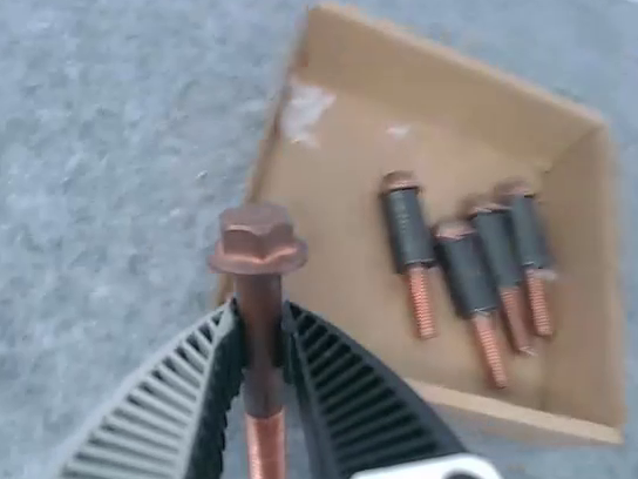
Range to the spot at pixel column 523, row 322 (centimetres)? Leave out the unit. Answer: 26.6
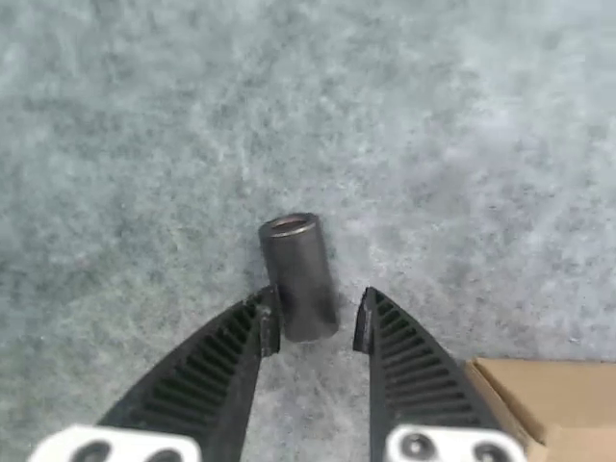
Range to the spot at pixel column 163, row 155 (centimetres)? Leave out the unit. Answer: 12.7
